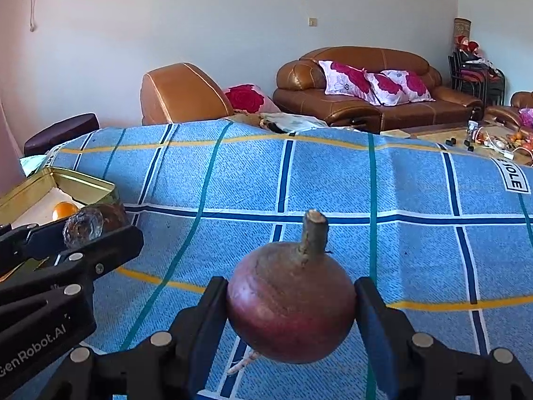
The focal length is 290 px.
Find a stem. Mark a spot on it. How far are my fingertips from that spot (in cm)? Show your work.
Where the fingertips would meet: at (292, 288), depth ≈ 12.9 cm
Stem: at (313, 242), depth ≈ 9.9 cm
Ahead = object depth − fingertip depth = 9.9 − 12.9 = -3.0 cm
Right of the fingertips ≈ 0.7 cm
Down from the fingertips ≈ -2.5 cm
Straight-line distance = √(ahead² + right² + down²) = √((-3.0)² + 0.7² + (-2.5)²) = 4.0 cm
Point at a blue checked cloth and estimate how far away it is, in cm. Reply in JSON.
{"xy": [491, 255], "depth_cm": 19.1}
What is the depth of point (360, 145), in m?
0.266
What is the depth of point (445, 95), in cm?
265.2
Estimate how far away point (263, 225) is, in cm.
24.8
